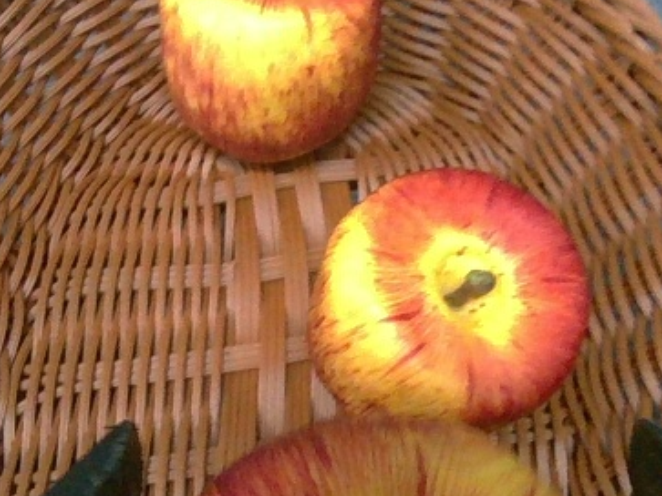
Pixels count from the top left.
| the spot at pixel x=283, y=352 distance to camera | 214 millimetres. |
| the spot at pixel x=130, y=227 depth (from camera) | 237 millimetres. |
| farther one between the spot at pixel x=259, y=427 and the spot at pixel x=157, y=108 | The spot at pixel x=157, y=108. |
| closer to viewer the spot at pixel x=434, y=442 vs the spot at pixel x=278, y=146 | The spot at pixel x=434, y=442. |
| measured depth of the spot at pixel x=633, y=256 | 202 millimetres. |
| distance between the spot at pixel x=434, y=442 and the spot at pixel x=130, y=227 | 168 millimetres. |
